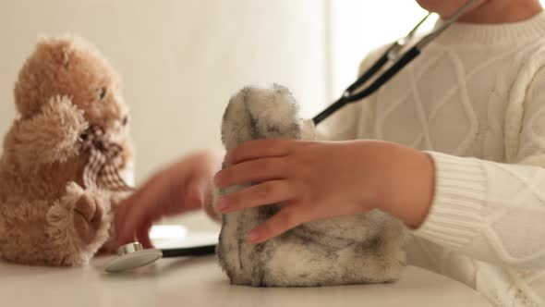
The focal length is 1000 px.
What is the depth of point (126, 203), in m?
0.769
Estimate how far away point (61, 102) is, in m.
0.744
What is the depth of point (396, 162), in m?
0.612
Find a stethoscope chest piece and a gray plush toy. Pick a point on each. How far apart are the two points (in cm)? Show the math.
Stethoscope chest piece: at (132, 258), depth ~ 66.5 cm
Gray plush toy: at (307, 240), depth ~ 60.8 cm
Difference in the image plane ~ 11.6 cm
Depth difference = 66.5 - 60.8 = 5.7 cm
Distance = sqrt(difference in the image plane**2 + depth difference**2) = sqrt(11.6**2 + 5.7**2) = 12.9 cm
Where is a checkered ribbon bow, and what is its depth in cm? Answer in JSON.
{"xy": [102, 162], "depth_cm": 77.3}
